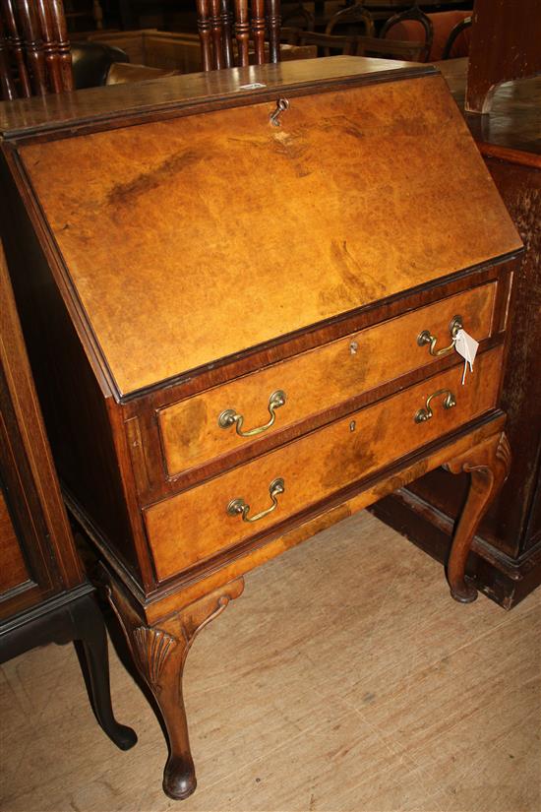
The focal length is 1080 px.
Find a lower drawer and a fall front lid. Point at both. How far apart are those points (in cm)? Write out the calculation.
Lower drawer: pixel (312, 468), depth ≈ 180.6 cm
Fall front lid: pixel (264, 217), depth ≈ 167.9 cm
Difference across the image ≈ 40.6 cm
Depth difference = 180.6 - 167.9 = 12.7 cm
Straight-line distance = √(difference across the image² + depth difference²) = √(40.6² + 12.7²) = 42.5 cm
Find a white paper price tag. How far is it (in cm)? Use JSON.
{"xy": [465, 349], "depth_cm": 189.3}
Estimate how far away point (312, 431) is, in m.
1.769
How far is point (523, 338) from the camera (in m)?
2.125
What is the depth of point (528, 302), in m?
2.084
